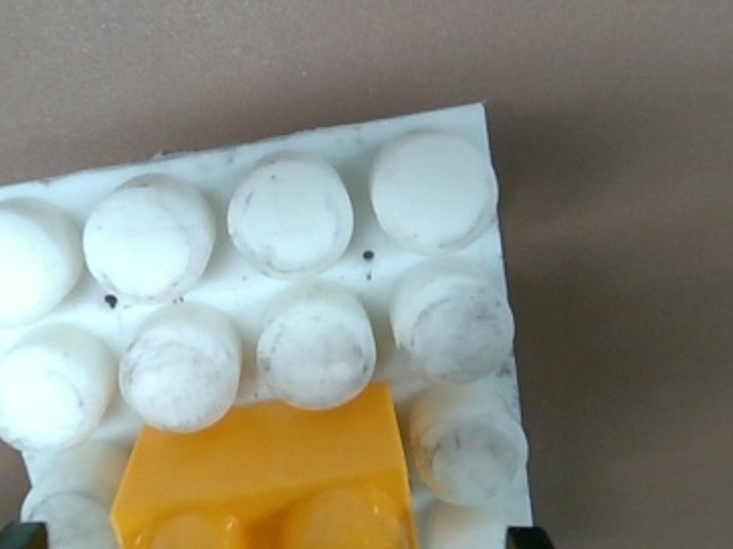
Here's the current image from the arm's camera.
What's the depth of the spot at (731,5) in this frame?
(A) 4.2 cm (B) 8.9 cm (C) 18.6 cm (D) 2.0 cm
C
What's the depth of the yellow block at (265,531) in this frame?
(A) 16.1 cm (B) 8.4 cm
A
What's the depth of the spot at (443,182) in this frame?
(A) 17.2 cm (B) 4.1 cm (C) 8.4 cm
A
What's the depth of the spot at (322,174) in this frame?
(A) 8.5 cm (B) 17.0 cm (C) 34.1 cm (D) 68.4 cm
B
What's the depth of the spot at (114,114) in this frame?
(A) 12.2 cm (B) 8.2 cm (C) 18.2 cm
C
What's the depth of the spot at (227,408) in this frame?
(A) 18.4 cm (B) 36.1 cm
A
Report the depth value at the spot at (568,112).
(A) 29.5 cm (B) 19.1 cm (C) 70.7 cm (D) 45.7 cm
B
